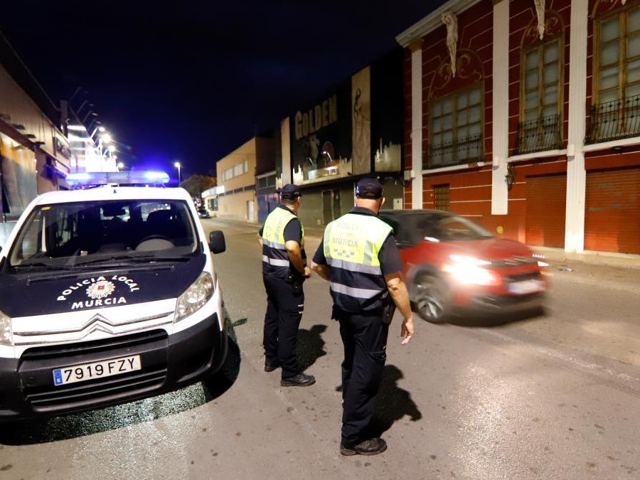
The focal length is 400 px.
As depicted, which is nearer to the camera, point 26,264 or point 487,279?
point 26,264

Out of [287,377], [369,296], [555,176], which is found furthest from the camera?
[555,176]

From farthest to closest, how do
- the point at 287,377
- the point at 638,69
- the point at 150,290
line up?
1. the point at 638,69
2. the point at 287,377
3. the point at 150,290

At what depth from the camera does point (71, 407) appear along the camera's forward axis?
8.99 ft

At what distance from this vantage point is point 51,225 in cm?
462

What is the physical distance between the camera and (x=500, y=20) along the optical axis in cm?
1493

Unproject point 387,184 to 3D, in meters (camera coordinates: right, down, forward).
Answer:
(3.72, -3.01, 21.42)

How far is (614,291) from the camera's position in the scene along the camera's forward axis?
730cm

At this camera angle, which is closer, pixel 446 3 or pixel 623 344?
pixel 623 344

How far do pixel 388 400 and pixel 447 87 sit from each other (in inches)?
685

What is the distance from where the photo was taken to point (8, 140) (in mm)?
13332

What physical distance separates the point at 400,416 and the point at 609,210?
1254 cm

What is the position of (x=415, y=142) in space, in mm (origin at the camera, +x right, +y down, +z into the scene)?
(4776, -4832, 19509)

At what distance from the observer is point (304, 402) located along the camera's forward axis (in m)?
3.33

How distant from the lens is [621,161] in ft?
37.8

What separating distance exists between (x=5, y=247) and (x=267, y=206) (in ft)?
121

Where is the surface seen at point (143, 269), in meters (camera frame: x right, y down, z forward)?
(-1.50, 0.25, 3.47)

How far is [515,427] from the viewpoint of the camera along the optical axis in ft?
9.32

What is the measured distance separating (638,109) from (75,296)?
14.4 meters

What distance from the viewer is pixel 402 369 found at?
3897 mm

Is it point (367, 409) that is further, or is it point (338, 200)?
point (338, 200)

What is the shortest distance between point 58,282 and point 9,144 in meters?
13.6

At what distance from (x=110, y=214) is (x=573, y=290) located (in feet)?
25.9
